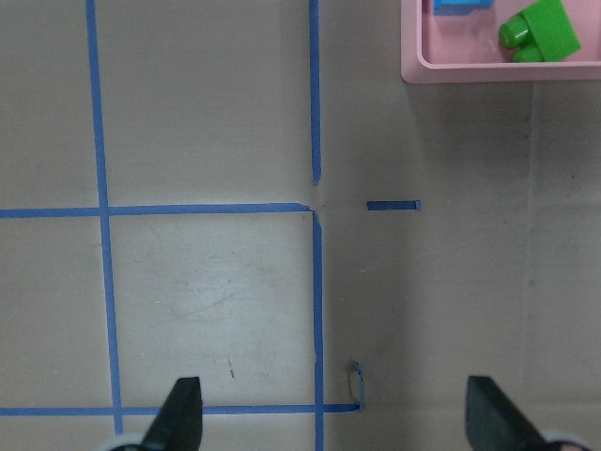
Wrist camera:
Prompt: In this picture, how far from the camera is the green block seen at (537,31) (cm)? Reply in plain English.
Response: The green block seen at (537,31) appears at a camera distance of 43.7 cm.

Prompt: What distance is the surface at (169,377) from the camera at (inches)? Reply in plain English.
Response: From where the picture was taken, the surface at (169,377) is about 20.3 in away.

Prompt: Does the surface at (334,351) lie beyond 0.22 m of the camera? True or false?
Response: True.

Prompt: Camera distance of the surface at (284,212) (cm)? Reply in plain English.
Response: The distance from the camera to the surface at (284,212) is 49.5 cm.

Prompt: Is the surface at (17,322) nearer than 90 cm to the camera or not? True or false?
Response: True.

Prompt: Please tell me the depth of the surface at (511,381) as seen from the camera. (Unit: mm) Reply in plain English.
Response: Measured from the camera, the surface at (511,381) is 513 mm away.

